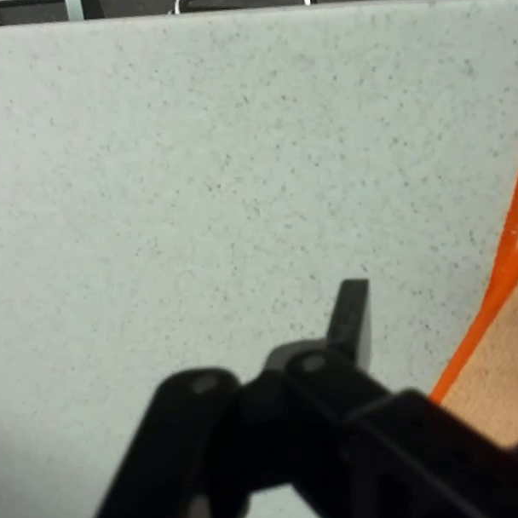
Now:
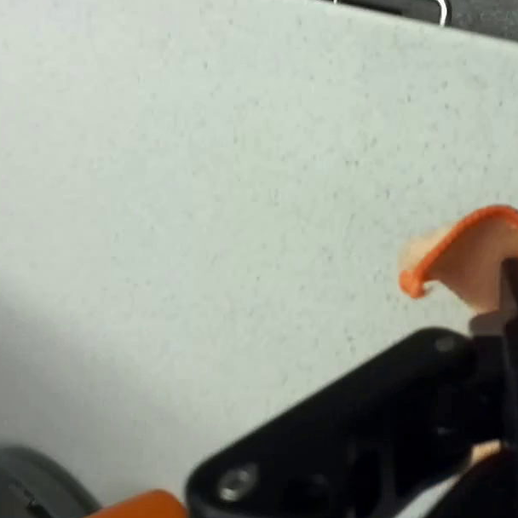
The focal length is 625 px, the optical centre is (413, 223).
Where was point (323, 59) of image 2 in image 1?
[153, 81]
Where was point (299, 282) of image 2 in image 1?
[204, 330]
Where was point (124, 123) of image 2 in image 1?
[1, 205]
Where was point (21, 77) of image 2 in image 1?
out of view
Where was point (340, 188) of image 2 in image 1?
[211, 218]
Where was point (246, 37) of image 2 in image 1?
[78, 80]
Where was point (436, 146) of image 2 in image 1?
[287, 145]
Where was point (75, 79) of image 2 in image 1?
out of view
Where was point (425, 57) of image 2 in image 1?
[246, 49]
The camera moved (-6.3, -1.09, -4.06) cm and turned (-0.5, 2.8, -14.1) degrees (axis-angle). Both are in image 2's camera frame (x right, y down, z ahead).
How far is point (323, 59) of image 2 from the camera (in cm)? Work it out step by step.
In image 1: (153, 81)
Lens distortion: small
Without the rotation = (153, 81) rotated by (0.5, -2.8, 14.1) degrees = (161, 8)
Disparity in x = 161 - 323 = -162 px
Pixels from centre = 161 - 413 = -252 px
Depth = (focal length * move right - pixels from centre * move ahead) / disparity = (625 * (-6.3) - (-252) * (-4.06)) / (-162) = (-3937.5 - 1023.12) / (-162) = -4960.62 / (-162) = 30.6 cm
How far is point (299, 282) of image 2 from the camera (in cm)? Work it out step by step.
In image 1: (204, 330)
Lens distortion: small
Without the rotation = (204, 330) rotated by (0.5, -2.8, 14.1) degrees = (150, 268)
Disparity in x = 150 - 299 = -149 px
Pixels from centre = 150 - 413 = -263 px
Depth = (focal length * move right - pixels from centre * move ahead) / disparity = (625 * (-6.3) - (-263) * (-4.06)) / (-149) = (-3937.5 - 1067.78) / (-149) = -5005.28 / (-149) = 33.6 cm
